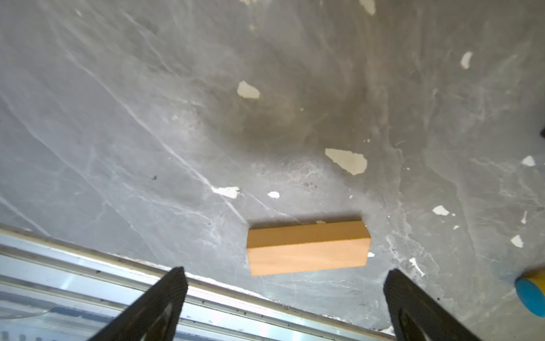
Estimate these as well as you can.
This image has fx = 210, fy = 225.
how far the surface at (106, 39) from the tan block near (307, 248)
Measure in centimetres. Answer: 13.5
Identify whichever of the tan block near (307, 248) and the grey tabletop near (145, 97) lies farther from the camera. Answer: tan block
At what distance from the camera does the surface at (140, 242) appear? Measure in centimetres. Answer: 13.9
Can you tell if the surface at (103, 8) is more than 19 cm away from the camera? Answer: no
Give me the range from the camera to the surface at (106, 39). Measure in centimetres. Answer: 8.7
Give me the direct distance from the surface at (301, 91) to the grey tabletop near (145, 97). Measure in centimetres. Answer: 7.3
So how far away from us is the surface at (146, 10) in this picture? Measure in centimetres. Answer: 8.2
